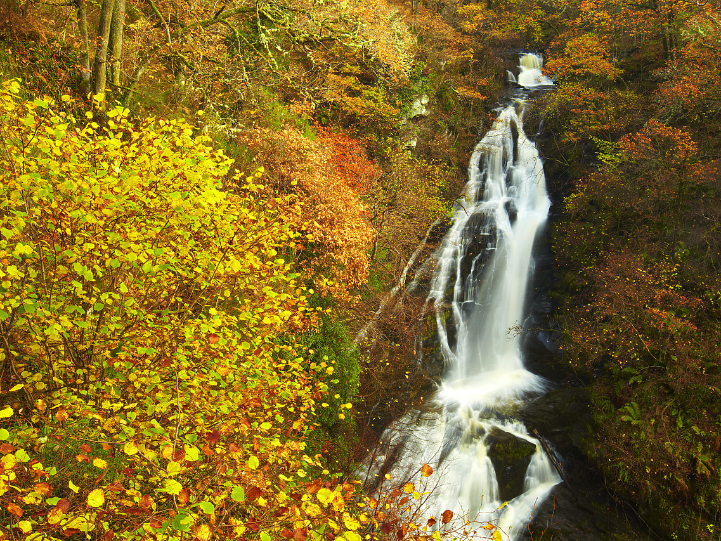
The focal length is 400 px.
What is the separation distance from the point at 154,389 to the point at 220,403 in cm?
62

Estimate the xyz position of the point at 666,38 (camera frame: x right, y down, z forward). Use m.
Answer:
(12.65, -9.59, 16.53)

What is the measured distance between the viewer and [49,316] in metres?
3.45

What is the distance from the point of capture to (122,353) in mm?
3659

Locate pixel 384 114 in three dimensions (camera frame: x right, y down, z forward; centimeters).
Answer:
(94, -614, 1566)

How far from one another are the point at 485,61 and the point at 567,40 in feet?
13.4

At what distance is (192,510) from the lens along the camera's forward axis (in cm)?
322

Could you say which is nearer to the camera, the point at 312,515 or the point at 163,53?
the point at 312,515

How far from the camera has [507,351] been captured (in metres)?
13.2

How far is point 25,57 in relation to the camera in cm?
687

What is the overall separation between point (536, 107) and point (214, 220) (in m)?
19.1

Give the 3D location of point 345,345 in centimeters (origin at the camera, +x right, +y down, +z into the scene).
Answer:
(-37, 186, 989)

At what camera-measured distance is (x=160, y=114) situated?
8.75 metres

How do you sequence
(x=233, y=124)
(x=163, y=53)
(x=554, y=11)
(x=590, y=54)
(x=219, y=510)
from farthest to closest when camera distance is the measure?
(x=554, y=11)
(x=590, y=54)
(x=233, y=124)
(x=163, y=53)
(x=219, y=510)

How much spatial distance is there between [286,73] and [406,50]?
6.87 m

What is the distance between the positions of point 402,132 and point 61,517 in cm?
1633

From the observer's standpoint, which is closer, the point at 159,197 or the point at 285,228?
the point at 159,197

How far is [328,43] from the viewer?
13.1 meters

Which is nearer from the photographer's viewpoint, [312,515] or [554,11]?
[312,515]

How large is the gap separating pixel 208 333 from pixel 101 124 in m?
6.29

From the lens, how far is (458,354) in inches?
513

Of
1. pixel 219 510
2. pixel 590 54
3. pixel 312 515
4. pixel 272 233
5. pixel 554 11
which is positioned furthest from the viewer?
pixel 554 11

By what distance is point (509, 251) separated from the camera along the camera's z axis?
14.9m
